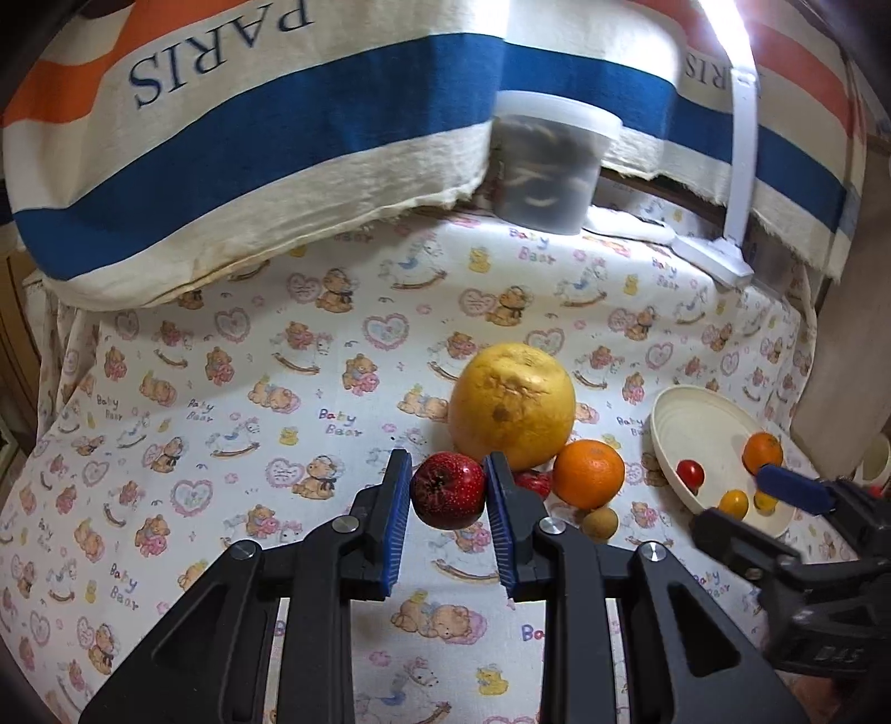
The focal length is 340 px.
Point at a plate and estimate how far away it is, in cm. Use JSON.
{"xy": [694, 423], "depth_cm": 28.5}
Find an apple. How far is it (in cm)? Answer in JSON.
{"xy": [446, 488], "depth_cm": 10.2}
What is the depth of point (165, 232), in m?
0.149
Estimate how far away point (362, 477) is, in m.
0.219
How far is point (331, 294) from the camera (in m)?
0.243
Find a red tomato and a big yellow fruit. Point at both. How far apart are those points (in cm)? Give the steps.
Red tomato: pixel (691, 473), depth ≈ 21.4 cm
Big yellow fruit: pixel (512, 403), depth ≈ 19.6 cm
Offset in the image plane ≈ 17.3 cm
Depth offset = 21.4 - 19.6 = 1.8 cm
Straight-line distance = sqrt(offset in the image plane^2 + depth offset^2) = sqrt(17.3^2 + 1.8^2) = 17.4 cm
